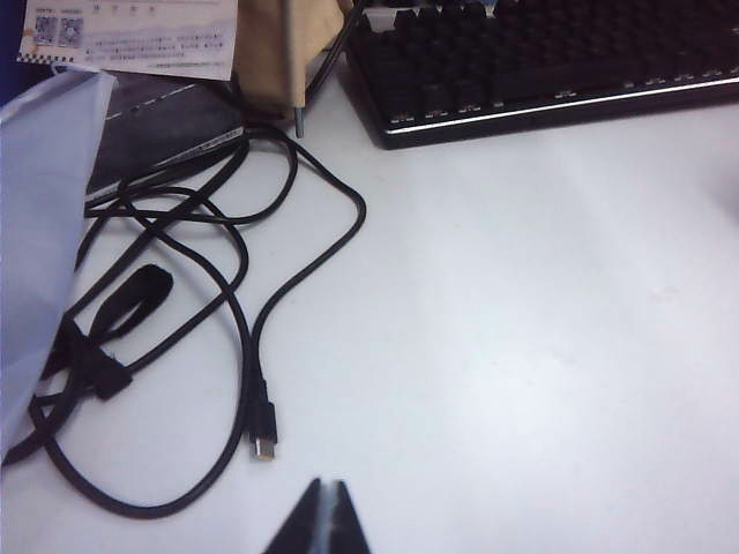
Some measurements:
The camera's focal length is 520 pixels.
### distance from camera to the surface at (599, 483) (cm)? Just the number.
19.0

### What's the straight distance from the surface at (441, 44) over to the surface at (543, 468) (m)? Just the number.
0.307

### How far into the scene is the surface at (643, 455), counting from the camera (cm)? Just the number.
19.8

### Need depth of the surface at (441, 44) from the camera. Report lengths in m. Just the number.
0.385

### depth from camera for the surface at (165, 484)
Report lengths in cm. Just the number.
19.0

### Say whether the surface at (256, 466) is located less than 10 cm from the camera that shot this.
no

